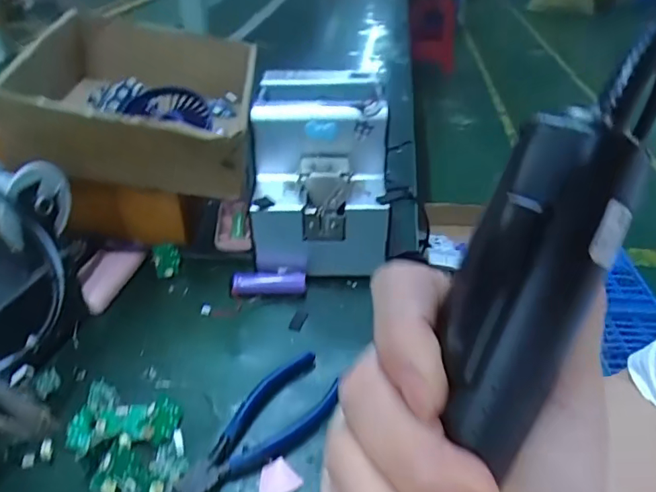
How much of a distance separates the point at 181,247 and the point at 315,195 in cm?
15.2

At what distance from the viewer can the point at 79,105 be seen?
19.99 inches

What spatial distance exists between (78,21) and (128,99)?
9.1 centimetres

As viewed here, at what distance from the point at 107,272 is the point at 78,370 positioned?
103mm

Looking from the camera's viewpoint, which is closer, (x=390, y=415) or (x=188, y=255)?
(x=390, y=415)

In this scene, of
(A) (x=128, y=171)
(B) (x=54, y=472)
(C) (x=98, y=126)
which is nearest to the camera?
(B) (x=54, y=472)

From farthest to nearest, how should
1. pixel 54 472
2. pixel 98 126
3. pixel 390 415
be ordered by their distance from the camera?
pixel 98 126, pixel 54 472, pixel 390 415

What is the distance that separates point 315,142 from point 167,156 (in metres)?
0.131

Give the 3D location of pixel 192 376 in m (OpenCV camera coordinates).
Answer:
(-0.104, 0.100, 0.392)

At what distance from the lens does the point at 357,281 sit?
19.38 inches

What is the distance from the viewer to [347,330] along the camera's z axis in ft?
1.464

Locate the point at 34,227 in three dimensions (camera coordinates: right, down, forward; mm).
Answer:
(-204, -13, 356)

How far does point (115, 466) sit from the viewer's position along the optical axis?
32.0cm

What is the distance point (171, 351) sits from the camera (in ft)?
1.342

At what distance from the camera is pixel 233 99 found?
0.565 m

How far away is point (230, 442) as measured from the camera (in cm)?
34.0

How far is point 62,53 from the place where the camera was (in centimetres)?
52.4

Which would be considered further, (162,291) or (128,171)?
(162,291)

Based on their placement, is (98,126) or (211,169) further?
(211,169)

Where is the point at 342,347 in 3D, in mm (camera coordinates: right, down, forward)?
(12, 84, 420)

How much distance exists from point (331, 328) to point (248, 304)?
7.9 cm

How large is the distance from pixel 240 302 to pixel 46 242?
0.547 ft

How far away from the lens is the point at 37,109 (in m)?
0.383
